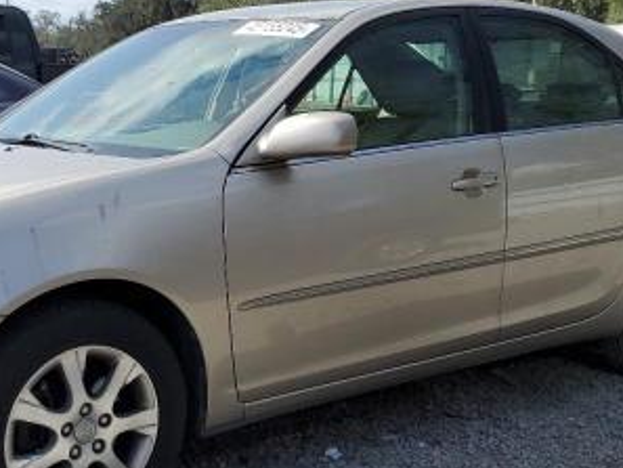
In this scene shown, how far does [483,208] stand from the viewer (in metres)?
3.86

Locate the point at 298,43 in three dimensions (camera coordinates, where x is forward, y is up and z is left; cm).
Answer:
(366, 65, 5)

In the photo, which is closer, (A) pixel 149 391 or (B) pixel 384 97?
(A) pixel 149 391

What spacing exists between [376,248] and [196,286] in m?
0.70

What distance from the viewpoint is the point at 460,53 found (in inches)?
159

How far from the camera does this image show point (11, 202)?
113 inches

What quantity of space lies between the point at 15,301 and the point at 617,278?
2.61m

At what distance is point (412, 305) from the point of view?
3683mm

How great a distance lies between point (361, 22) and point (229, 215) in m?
0.98

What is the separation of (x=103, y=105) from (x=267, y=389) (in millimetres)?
1195

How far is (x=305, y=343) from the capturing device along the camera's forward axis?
3.41 m

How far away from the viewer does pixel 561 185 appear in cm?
414

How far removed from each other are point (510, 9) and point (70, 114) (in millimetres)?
1763

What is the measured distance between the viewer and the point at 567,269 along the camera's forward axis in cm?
421

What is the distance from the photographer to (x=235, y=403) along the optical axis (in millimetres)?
3303

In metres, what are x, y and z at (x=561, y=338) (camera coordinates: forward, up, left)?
(4.33, -0.42, -0.98)

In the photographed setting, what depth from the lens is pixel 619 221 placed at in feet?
14.3

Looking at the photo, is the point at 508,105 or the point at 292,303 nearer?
the point at 292,303

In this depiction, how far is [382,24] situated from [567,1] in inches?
1341

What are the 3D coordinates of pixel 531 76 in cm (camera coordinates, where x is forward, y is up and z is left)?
(424, 60, -84)

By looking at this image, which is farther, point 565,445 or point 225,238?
point 565,445

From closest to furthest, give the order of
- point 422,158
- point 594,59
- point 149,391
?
point 149,391 < point 422,158 < point 594,59

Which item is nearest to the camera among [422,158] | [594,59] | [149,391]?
[149,391]
